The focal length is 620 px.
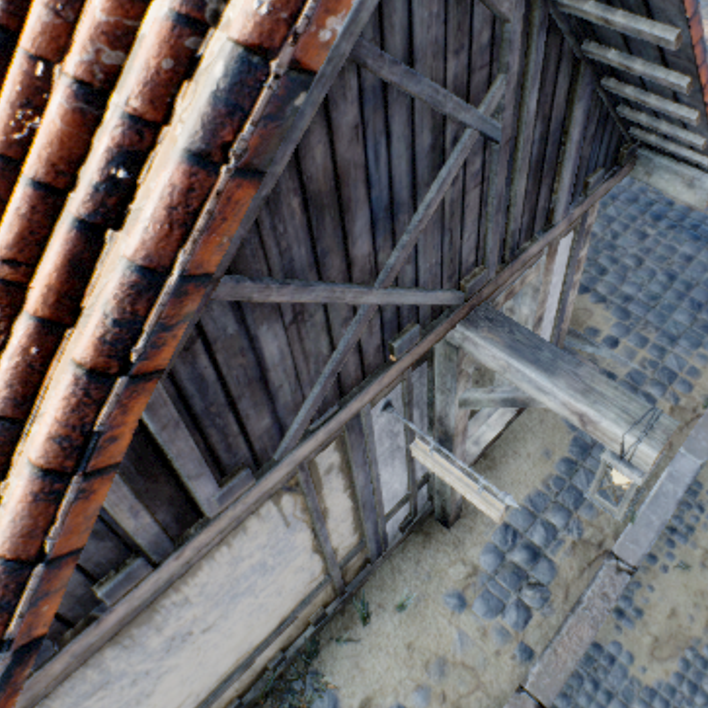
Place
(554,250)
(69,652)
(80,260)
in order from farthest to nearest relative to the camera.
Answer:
(554,250)
(69,652)
(80,260)

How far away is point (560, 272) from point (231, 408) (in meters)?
3.73

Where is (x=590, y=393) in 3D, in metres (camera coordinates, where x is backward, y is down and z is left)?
(-3.23, 0.21, -1.29)

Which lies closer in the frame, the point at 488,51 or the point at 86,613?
the point at 488,51

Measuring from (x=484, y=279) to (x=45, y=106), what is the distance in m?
2.56

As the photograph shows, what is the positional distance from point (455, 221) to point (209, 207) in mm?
2115

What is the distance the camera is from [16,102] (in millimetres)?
1443

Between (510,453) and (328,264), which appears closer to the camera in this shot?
(328,264)

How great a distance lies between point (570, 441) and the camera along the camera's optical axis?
20.9ft

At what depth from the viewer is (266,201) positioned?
7.05ft

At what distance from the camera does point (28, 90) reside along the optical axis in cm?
143

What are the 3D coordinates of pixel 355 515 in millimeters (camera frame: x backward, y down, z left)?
(-4916, 1229, -57)

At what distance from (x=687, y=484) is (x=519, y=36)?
5.02m

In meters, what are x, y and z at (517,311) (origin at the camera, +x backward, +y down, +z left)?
(-5.45, -0.39, -1.50)

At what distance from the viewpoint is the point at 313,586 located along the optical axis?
5.04 m

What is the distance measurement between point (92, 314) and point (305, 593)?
4156 millimetres

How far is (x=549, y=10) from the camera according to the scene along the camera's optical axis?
2.59m

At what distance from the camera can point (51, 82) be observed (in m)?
1.43

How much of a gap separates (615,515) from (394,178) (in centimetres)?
265

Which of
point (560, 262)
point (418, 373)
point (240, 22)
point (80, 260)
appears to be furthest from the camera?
point (560, 262)

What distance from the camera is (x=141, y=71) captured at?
1186 millimetres

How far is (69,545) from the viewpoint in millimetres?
1400

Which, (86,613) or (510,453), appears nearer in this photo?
(86,613)
